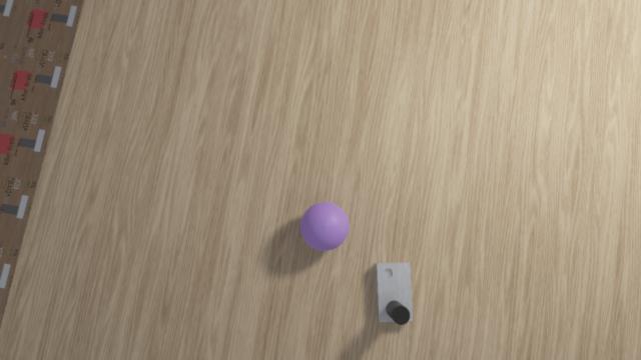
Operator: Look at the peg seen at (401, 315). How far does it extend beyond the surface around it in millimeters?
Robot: 50 mm
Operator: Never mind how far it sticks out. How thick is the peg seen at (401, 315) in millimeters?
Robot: 23 mm
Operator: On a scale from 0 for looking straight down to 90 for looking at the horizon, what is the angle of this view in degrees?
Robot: 8 degrees
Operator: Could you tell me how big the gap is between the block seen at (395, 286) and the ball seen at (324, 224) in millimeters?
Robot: 56 mm
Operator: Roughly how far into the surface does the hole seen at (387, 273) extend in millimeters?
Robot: 4 mm
